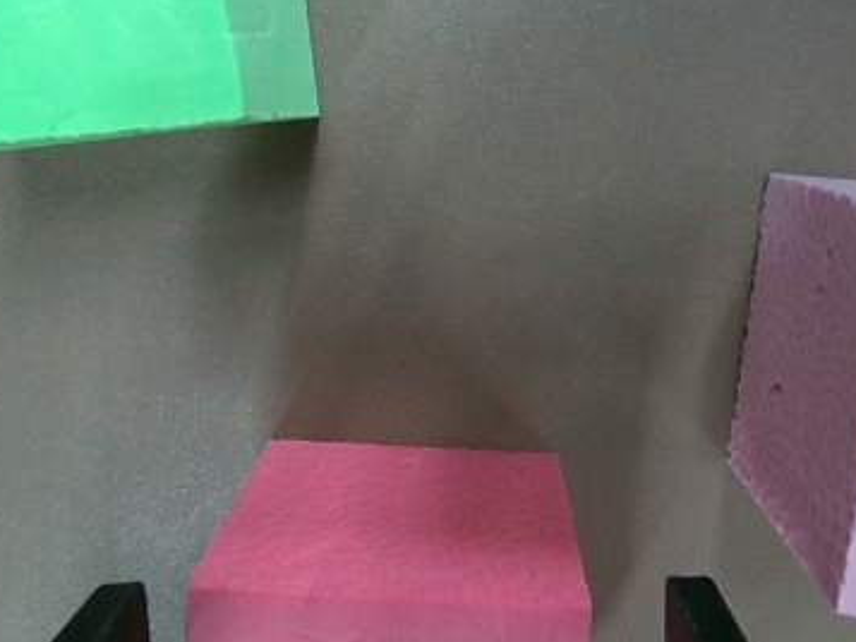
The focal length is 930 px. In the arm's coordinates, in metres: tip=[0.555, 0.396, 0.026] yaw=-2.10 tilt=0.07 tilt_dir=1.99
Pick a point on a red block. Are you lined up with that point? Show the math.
Red block: pixel (394, 619)
Spot straight below the gripper: (407, 599)
Offset right in the image ≈ 0.001 m
Offset up in the image ≈ 0.016 m, after correcting for the viewing angle (in raw pixels, the point is below the landing spot)
Image right, in the arm's axes = (cos(yaw), sin(yaw)) = (cos(-2.10), sin(-2.10)) = (-0.505, -0.863)
Image up, in the arm's axes = (-sin(yaw), cos(yaw)) = (0.863, -0.505)
Move = offset right × image right + offset up × image up = 0.001 × (-0.505, -0.863) + 0.016 × (0.863, -0.505) = (0.013, -0.009) m
New position = tip + move = (0.555, 0.396) + (0.013, -0.009) = (0.568, 0.387) m
Distance to move = √(0.013² + (-0.009)²) = 0.016 m
Lined up (within 0.02 m)? 0.016 < 0.02, so yes
